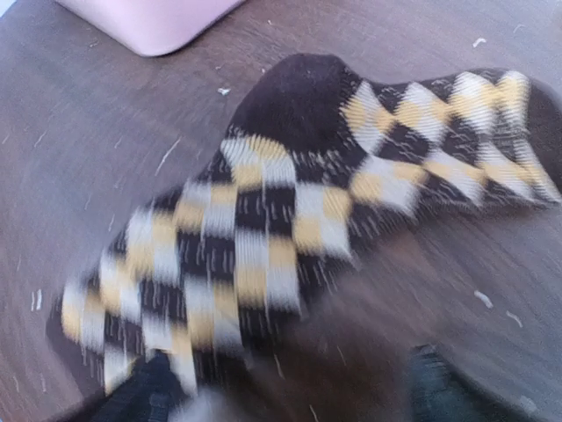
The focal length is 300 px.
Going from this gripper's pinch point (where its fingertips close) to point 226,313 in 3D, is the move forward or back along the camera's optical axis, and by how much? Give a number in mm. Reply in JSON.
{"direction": "forward", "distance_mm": 21}

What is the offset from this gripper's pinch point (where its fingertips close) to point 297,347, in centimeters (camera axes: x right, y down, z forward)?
(0.3, 0.2, 2.0)

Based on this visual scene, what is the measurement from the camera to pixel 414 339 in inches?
4.26

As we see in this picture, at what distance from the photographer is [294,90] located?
11.2cm

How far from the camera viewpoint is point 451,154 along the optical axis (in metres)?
0.123

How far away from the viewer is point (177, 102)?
14.7 cm

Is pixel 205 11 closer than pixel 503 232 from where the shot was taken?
No

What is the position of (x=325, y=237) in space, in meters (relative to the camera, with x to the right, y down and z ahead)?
(0.016, 0.011, 0.117)

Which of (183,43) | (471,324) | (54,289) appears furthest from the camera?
(183,43)

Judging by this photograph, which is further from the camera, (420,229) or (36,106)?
(36,106)

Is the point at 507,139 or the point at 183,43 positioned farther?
the point at 183,43

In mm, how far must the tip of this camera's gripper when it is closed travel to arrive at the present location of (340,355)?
28

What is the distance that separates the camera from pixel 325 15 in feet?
0.504

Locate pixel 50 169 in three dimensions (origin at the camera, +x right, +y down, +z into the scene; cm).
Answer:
(-15.0, -2.5, 14.8)

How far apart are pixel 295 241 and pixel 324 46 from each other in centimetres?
10.8

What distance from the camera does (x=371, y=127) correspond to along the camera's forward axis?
0.127m

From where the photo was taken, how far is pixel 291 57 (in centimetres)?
11.7

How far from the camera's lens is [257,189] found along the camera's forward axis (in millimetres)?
123

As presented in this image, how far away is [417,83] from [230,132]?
99 mm

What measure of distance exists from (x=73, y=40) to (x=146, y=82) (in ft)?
0.401

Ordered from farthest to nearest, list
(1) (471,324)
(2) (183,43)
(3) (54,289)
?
(2) (183,43), (3) (54,289), (1) (471,324)

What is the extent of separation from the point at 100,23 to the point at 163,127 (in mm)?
114

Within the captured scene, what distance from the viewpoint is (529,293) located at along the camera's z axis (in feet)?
0.345

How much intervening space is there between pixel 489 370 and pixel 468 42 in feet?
0.601

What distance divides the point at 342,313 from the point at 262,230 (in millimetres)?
47

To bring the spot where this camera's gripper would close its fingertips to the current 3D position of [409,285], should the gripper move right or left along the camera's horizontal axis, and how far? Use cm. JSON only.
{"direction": "right", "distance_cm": 5.0}

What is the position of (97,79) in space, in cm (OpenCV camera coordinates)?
(-12.7, -8.7, 16.1)
